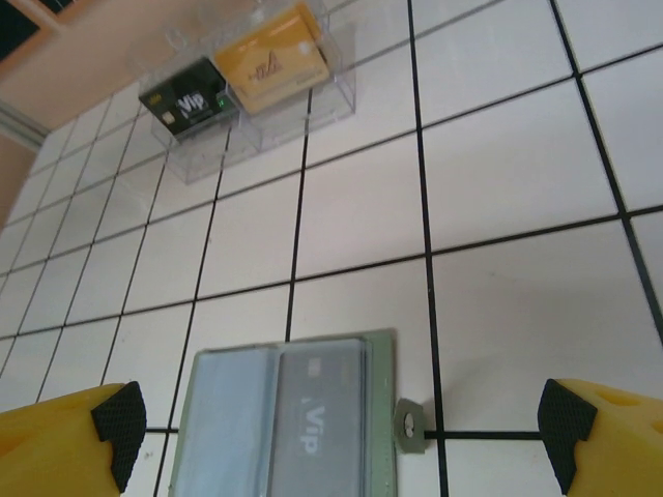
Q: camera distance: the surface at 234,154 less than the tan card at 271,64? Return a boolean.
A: False
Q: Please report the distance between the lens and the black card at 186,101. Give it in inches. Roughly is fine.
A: It's roughly 15 inches from the lens.
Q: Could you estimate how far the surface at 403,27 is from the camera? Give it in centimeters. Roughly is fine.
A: 35 centimeters or so.
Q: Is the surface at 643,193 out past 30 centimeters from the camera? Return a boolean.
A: False
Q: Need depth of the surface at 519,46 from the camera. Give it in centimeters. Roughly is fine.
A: 28 centimeters.
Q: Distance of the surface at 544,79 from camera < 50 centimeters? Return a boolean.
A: True
